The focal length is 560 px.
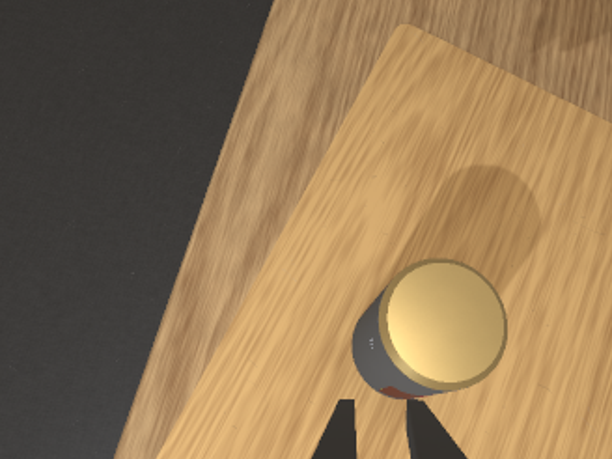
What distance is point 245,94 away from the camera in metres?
0.47

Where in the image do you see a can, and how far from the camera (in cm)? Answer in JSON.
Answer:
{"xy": [430, 331], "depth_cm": 29.9}

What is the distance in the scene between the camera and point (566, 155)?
46.9cm

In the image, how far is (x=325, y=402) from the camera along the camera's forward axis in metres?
0.39

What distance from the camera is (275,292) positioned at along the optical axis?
16.25 inches

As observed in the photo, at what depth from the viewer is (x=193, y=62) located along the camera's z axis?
1267 millimetres

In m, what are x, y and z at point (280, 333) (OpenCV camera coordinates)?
(-0.018, 0.074, 0.403)

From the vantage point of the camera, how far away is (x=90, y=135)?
119.2 cm

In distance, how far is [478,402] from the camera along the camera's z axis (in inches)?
15.57

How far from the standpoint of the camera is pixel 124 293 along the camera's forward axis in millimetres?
1088

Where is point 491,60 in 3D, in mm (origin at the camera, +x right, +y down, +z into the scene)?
(167, -151, 498)
